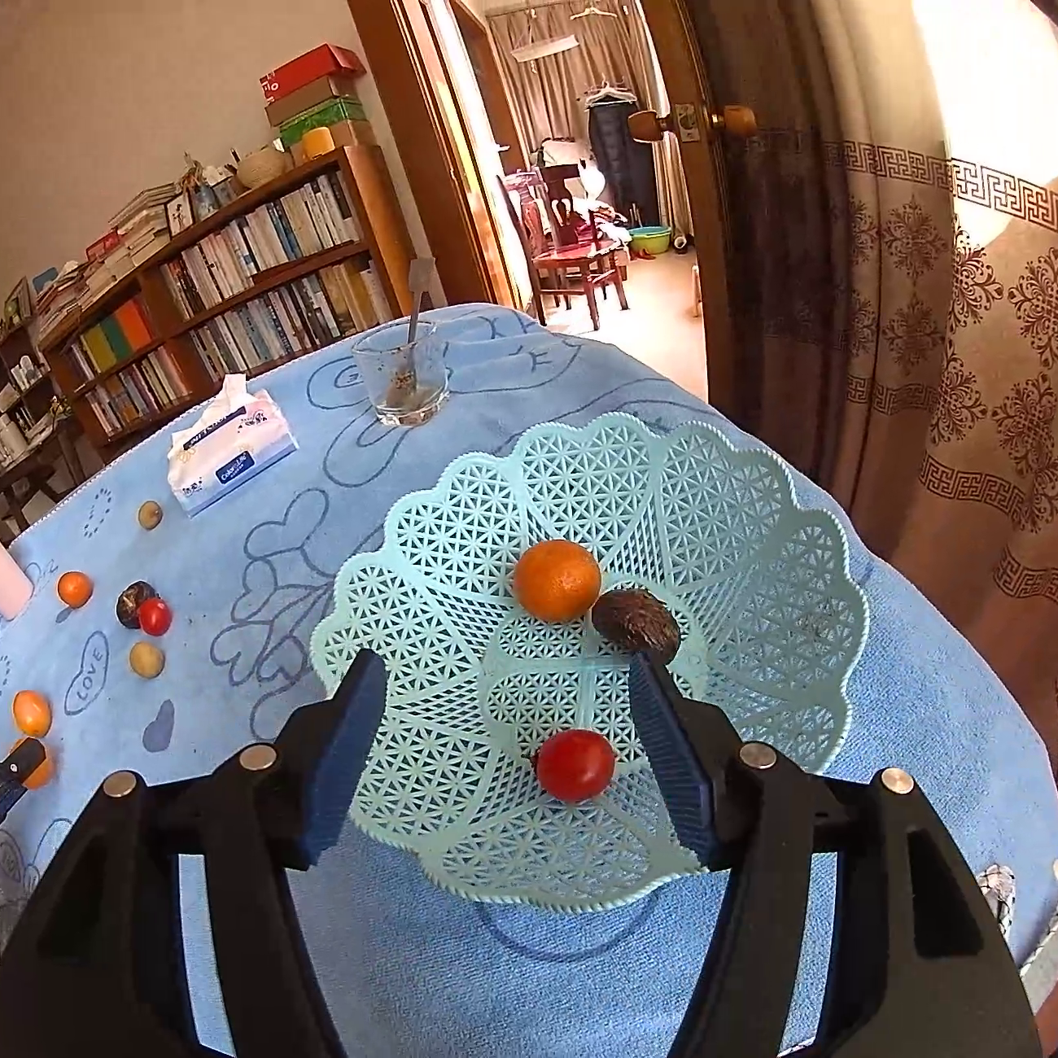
If we want the tissue pack and the red tomato at (574, 762) less likely to touch, which way should the red tomato at (574, 762) be nudged sideways in the picture, left or right?
Answer:
right
If a vertical line is drawn on the image halfway between the tissue pack and the red tomato at (574, 762), is the red tomato at (574, 762) to its right or left?
Answer:
right
Turn the image a quarter turn counterclockwise. Which of the tissue pack or the red tomato at (574, 762) would then be further right?
Answer:
the red tomato
Is the sign of range_to(the tissue pack) minus range_to(the orange at (556, 574)) positive or negative?
Answer:
positive
Would a sleeve tailored to the dark brown round fruit at (628, 618) be too loose on the tissue pack?
Answer:
no
Someone ordered these by distance from the lens, farthest first: the tissue pack, then the red tomato at (574, 762). Is that wrong or correct?
Answer:
correct
